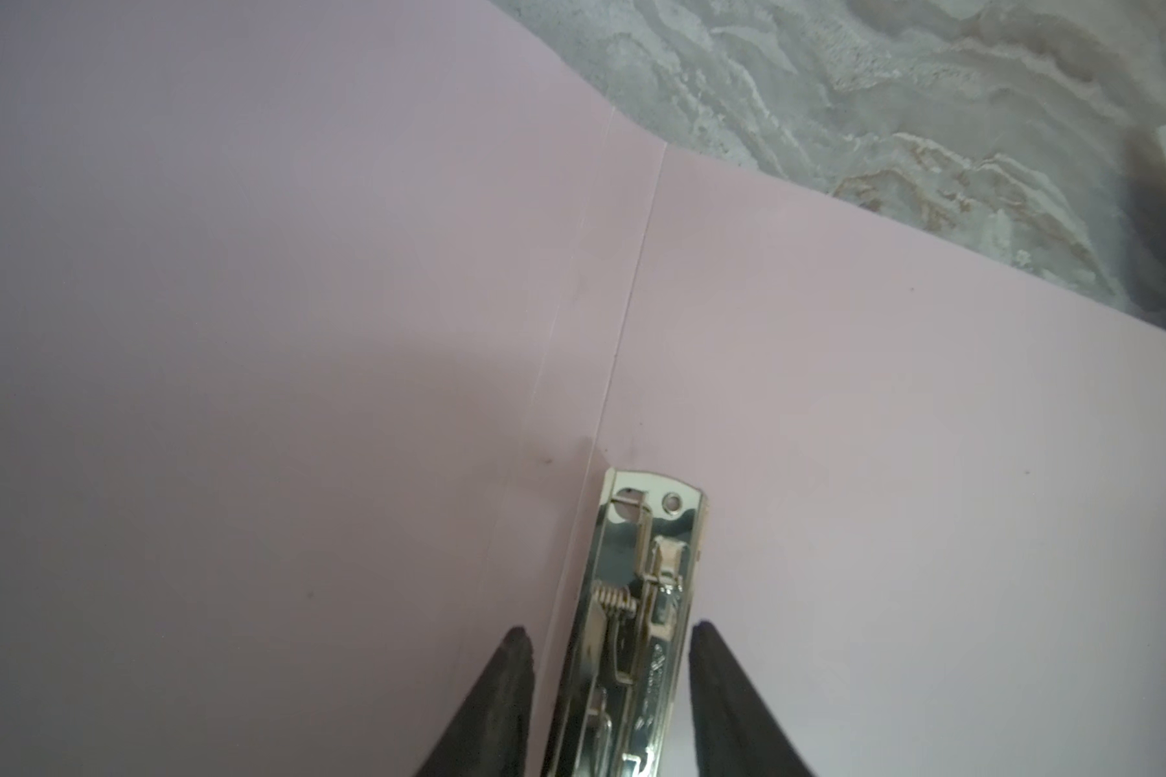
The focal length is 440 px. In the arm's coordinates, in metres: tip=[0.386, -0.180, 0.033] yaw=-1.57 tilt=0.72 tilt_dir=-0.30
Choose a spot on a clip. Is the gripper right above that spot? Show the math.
Clip: pixel (645, 538)
Spot straight below the gripper: (587, 631)
Gap right in the image ~ 0.017 m
Gap up in the image ~ 0.021 m
Image right, in the arm's axes = (cos(yaw), sin(yaw)) = (cos(-1.57), sin(-1.57)) = (0.001, -1.000)
Image up, in the arm's axes = (-sin(yaw), cos(yaw)) = (1.000, 0.001)
Move = gap right * image right + gap up * image up = 0.017 * (0.001, -1.000) + 0.021 * (1.000, 0.001) = (0.021, -0.017) m
Goal = tip + move = (0.386, -0.180) + (0.021, -0.017) = (0.407, -0.197) m
Length of the move = sqrt(0.021**2 + (-0.017)**2) = 0.027 m
Lined up (within 0.02 m)? 0.027 >= 0.02, so no
